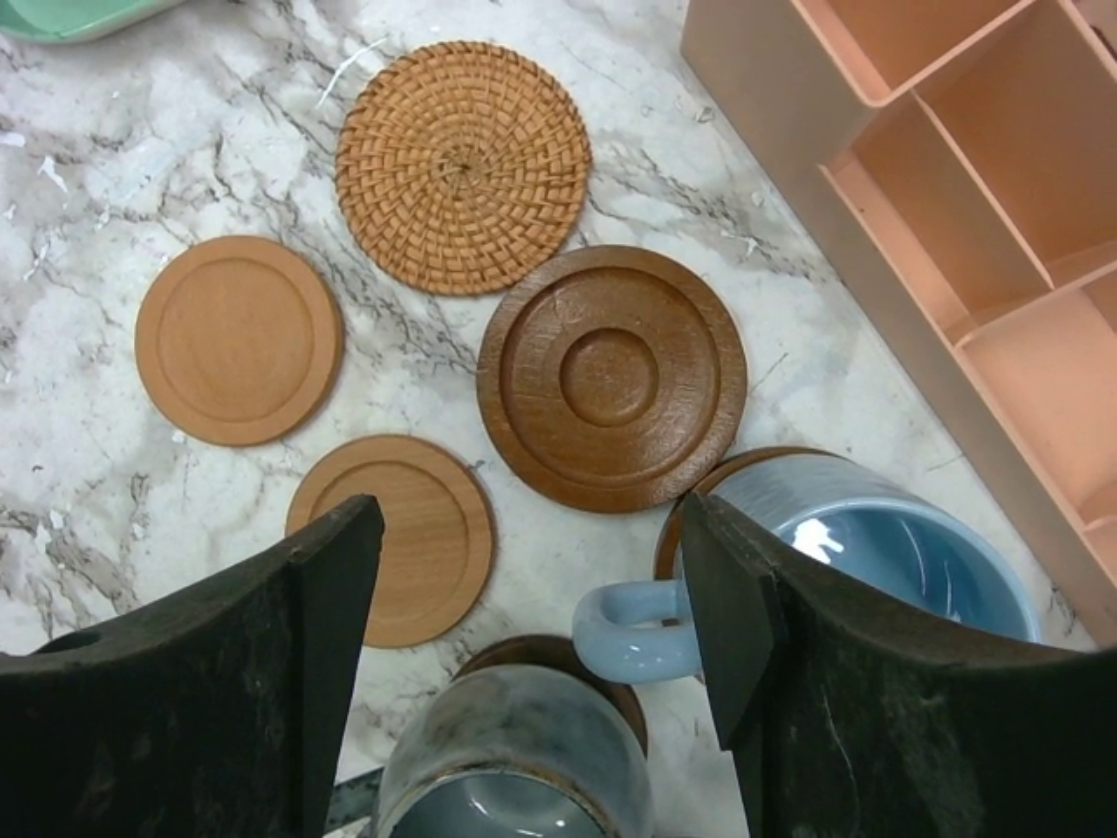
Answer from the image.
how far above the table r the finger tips The tips are 5.6 in up.
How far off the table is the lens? It's 11.4 in up.
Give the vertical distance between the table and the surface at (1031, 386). It's 1.0 in up.
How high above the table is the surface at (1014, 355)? Its height is 1.1 in.
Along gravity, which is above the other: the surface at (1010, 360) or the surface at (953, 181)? It's the surface at (953, 181).
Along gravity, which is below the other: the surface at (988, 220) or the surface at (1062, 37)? The surface at (988, 220) is lower.
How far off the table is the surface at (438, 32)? It's 0.0 in up.
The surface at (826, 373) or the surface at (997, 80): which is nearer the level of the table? It's the surface at (826, 373).
